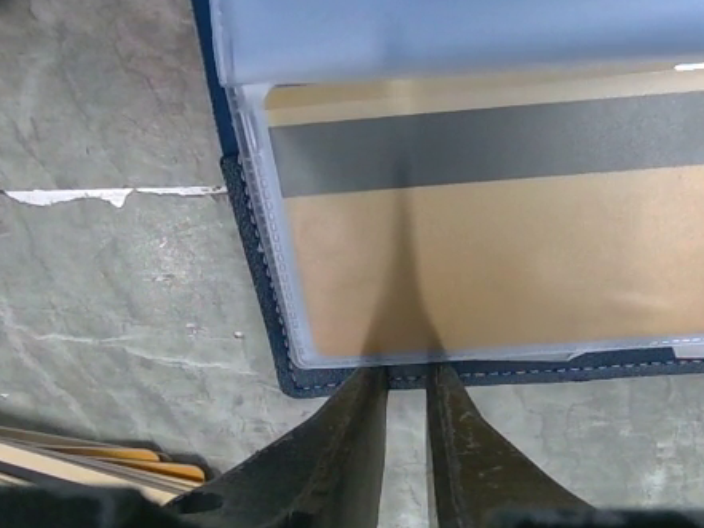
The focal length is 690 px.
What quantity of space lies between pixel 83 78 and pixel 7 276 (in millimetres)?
48

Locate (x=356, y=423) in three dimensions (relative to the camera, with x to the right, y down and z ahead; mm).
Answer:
(1, 24, 103)

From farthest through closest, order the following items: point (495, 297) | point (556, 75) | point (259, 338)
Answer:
point (259, 338) > point (495, 297) > point (556, 75)

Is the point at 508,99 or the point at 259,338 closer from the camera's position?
the point at 508,99

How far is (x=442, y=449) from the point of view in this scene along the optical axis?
92mm

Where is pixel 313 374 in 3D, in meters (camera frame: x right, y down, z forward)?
(-0.008, 0.024, 0.148)

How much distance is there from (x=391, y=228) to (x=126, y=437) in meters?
0.089

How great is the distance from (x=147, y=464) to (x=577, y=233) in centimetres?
11.4

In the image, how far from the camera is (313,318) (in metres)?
0.137

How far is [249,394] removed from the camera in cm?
16.0

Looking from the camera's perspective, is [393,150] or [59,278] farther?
[59,278]

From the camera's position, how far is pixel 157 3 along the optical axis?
0.395ft

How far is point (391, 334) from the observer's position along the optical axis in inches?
5.38

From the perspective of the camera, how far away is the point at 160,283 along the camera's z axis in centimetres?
14.7

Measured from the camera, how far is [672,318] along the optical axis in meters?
0.127

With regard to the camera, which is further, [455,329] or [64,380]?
[64,380]

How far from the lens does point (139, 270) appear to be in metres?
0.146

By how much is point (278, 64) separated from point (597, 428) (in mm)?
110

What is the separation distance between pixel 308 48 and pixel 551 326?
0.068m

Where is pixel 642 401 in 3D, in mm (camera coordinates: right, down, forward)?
(67, 32, 152)

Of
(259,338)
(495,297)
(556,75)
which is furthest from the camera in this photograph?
(259,338)

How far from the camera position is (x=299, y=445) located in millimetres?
95

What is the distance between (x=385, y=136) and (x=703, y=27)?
51mm
